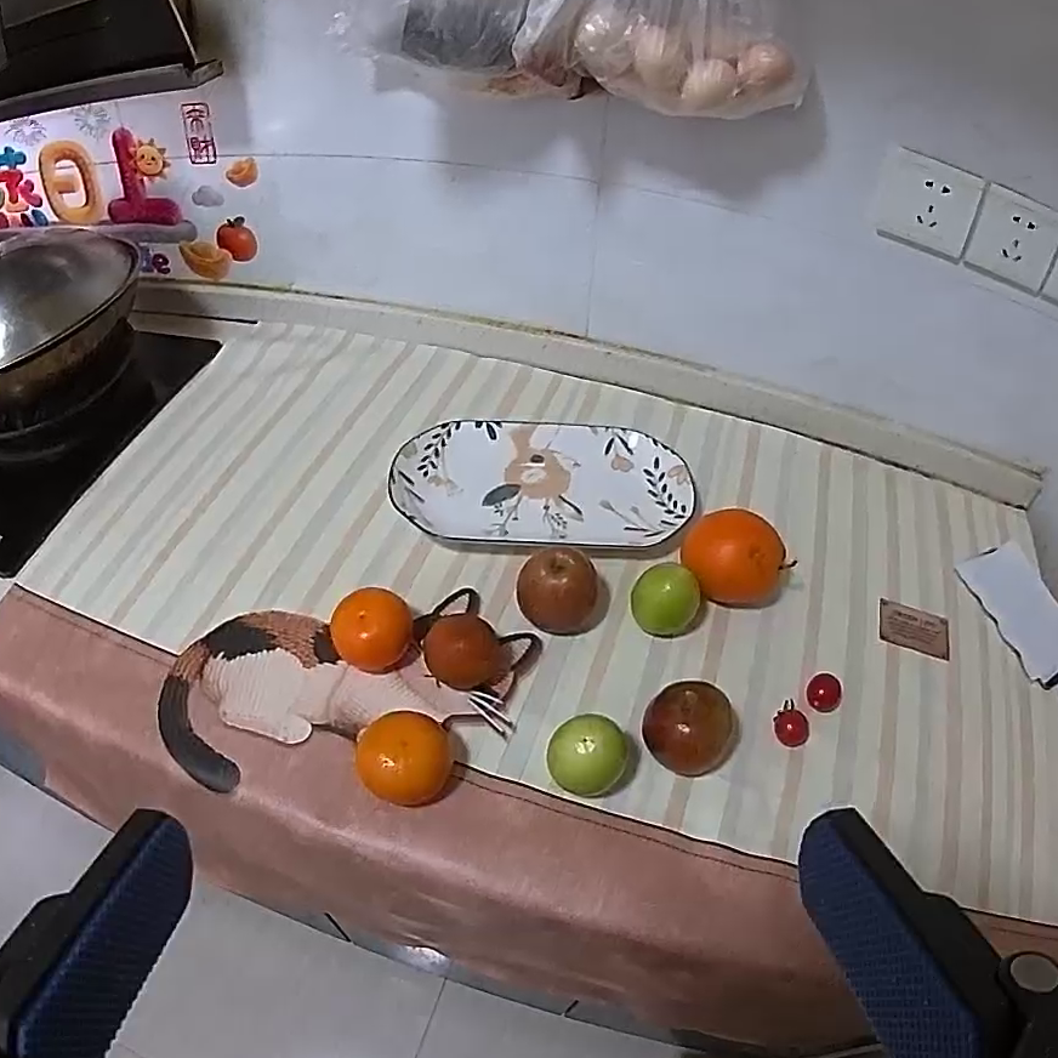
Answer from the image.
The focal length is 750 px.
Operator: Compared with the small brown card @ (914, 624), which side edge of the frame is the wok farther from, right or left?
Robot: right
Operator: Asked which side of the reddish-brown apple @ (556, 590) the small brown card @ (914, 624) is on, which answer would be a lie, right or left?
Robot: left
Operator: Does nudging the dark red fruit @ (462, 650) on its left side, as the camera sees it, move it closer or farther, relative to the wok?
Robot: farther
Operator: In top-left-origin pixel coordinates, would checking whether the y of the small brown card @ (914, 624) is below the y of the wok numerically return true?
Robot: no
